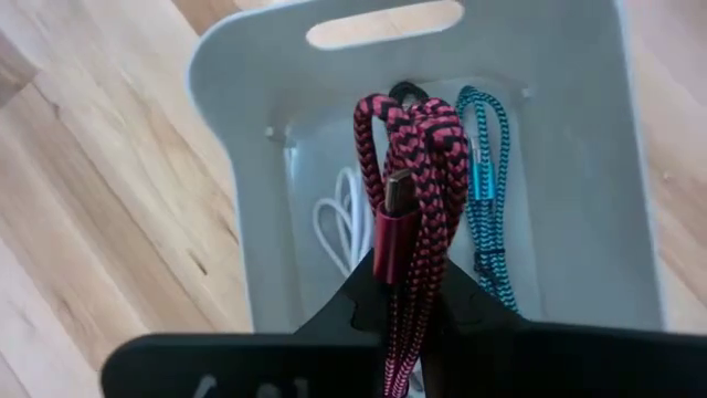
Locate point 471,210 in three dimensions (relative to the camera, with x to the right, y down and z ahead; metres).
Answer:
(0.054, 0.005, 0.173)

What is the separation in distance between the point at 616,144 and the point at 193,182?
0.199 metres

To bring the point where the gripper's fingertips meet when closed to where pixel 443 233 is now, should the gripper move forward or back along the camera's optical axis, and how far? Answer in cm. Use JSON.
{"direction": "back", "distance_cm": 4.0}

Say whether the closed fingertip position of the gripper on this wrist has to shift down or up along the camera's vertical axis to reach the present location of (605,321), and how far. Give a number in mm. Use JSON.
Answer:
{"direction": "down", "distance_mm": 26}

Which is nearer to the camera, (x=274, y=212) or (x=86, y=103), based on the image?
(x=274, y=212)

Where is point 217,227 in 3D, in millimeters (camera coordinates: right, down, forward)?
(-80, 15, 203)

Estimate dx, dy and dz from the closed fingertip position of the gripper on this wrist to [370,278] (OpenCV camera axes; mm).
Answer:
(-8, -1, -28)

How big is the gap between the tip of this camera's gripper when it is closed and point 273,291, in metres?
0.074

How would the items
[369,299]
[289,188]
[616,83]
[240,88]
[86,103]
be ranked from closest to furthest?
[369,299] → [616,83] → [240,88] → [289,188] → [86,103]

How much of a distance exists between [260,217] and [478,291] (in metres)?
0.108

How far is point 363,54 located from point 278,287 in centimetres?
11.0

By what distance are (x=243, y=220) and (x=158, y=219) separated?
0.096 meters

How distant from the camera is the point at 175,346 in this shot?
33 mm

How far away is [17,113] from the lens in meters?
0.218

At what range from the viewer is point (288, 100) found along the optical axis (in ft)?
0.549

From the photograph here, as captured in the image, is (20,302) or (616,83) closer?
(616,83)

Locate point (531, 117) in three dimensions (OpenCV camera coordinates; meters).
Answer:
(0.078, -0.037, 0.160)

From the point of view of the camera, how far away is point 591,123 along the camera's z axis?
0.122m

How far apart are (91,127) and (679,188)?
1.059ft

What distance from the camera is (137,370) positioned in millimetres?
34

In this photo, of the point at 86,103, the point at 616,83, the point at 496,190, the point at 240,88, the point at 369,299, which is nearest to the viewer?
the point at 369,299

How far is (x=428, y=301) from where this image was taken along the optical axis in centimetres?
7.5

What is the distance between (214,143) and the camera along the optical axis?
0.204 meters

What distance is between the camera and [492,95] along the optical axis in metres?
0.168

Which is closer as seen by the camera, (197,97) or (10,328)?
(197,97)

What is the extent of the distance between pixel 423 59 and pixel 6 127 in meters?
0.255

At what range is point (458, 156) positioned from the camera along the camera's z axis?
0.215ft
